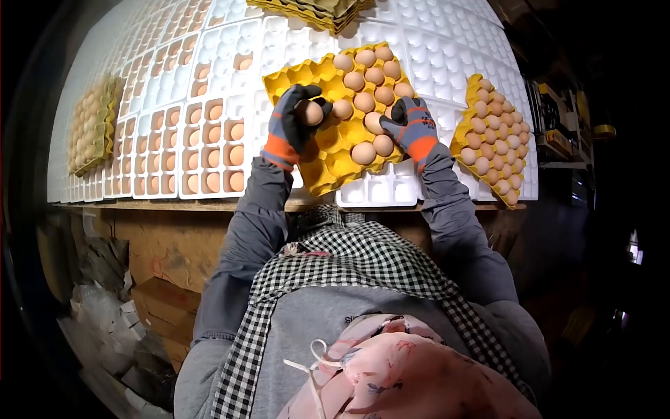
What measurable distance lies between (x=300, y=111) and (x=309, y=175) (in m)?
0.144

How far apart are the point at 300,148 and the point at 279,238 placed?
5.83 inches

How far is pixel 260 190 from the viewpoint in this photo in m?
0.292

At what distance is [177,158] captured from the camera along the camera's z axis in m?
0.416

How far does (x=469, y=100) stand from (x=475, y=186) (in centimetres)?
23.3

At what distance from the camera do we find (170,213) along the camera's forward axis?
1.205m

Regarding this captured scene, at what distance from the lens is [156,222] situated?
120.8 centimetres

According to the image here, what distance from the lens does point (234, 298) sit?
0.723 ft

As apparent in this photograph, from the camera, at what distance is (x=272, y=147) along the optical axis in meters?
0.291

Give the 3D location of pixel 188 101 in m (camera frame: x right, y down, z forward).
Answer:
(-0.338, -0.250, 0.406)

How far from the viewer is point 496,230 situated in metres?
1.339

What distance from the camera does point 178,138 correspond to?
0.412m

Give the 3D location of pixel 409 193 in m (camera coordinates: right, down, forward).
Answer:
(0.204, -0.022, 0.490)

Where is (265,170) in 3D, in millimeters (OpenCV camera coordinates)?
(-83, -44, 289)

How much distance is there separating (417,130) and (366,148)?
11.1cm

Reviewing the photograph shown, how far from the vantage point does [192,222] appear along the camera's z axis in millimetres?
1229

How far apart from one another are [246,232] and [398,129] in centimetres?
29.5

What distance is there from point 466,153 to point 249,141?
484 millimetres
